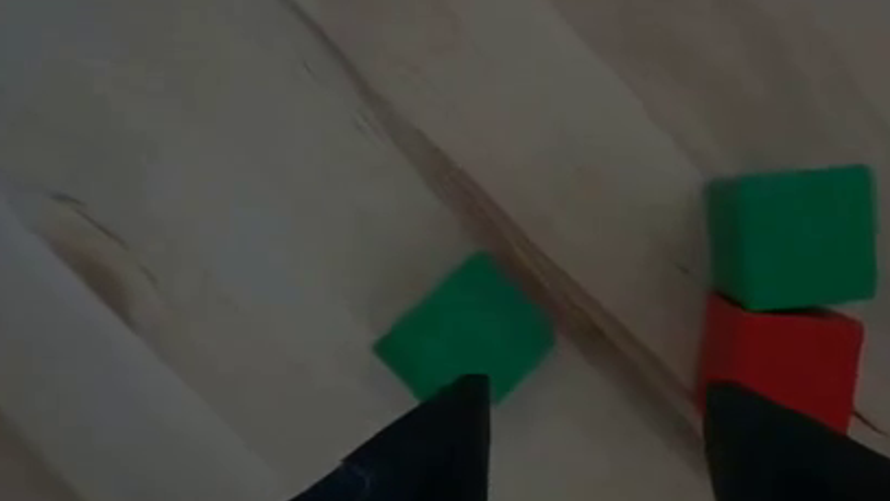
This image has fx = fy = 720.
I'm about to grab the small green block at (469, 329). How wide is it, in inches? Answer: Approx. 1.5 inches
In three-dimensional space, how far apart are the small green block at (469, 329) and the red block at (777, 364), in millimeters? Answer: Approx. 72 millimeters
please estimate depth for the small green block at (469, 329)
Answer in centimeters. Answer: Approx. 17.3 centimeters
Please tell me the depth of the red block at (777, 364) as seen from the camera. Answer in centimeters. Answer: Approx. 15.9 centimeters
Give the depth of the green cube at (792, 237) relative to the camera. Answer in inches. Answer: Approx. 6.2 inches
